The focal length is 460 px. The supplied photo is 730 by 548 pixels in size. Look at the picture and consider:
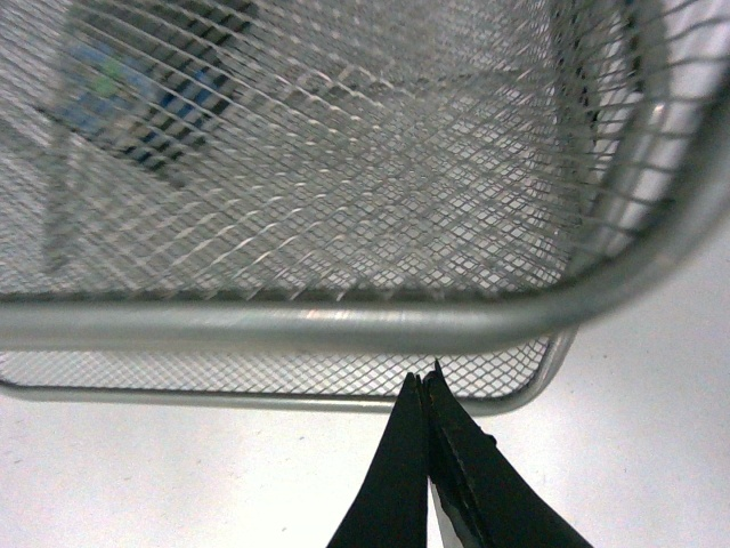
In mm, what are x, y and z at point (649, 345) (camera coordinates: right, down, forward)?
(115, 27, 183)

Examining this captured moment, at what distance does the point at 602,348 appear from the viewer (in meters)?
0.186

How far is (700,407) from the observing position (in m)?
0.175

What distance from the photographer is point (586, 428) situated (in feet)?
0.595

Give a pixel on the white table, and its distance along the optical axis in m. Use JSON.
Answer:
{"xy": [170, 478], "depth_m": 0.214}

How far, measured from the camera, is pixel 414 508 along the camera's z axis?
0.207ft

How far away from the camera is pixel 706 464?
0.562 ft

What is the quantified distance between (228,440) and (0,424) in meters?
0.133

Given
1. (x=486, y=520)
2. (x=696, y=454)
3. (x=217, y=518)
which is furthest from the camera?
(x=217, y=518)

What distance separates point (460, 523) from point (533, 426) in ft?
0.418

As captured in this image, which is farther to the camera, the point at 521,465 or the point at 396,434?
the point at 521,465

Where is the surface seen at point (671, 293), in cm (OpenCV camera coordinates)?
(12.6, 0.6, 18.5)

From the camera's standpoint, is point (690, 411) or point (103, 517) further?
point (103, 517)

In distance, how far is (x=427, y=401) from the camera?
0.285 feet

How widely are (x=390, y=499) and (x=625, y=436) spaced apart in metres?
0.153

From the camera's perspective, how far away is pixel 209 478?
21.0 centimetres

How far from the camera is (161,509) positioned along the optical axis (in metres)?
0.212

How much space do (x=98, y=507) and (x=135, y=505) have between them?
2.0cm
